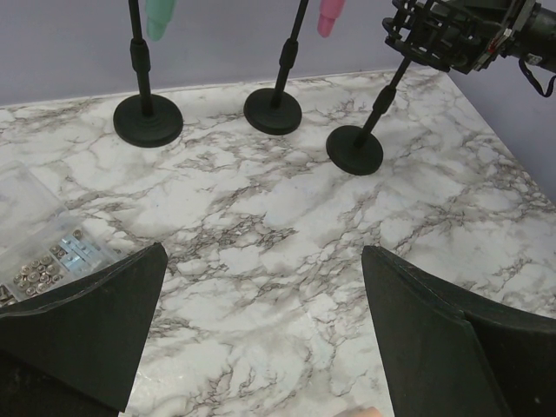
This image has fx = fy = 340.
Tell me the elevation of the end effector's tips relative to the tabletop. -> 32.1 cm
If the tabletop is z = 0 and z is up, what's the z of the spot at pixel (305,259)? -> 0.0 cm
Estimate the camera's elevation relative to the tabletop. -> 45.7 cm
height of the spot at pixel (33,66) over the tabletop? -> 6.0 cm
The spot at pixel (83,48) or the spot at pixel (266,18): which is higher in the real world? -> the spot at pixel (266,18)
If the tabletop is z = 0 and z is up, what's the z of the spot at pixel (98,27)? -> 11.6 cm
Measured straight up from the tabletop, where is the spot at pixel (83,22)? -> 12.3 cm
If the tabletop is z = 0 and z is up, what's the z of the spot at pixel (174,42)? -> 8.5 cm
